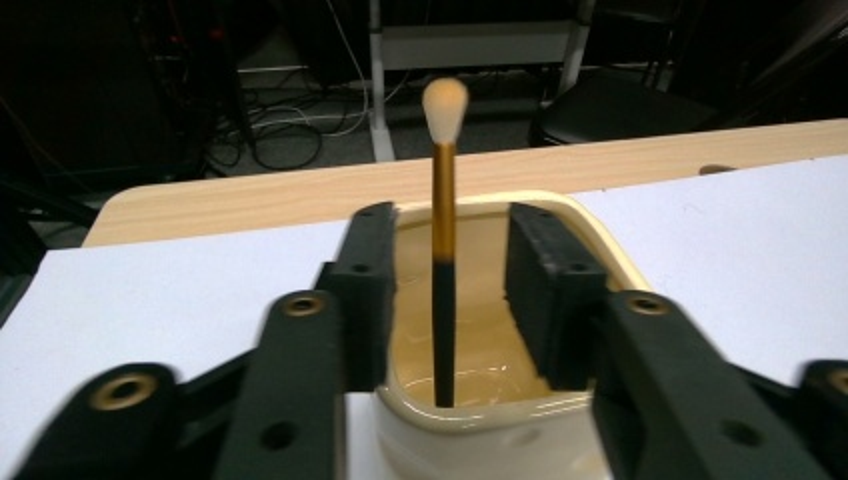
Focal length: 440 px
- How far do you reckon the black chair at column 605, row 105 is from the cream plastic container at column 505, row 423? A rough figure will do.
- 39 inches
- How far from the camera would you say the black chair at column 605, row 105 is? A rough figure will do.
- 37 inches
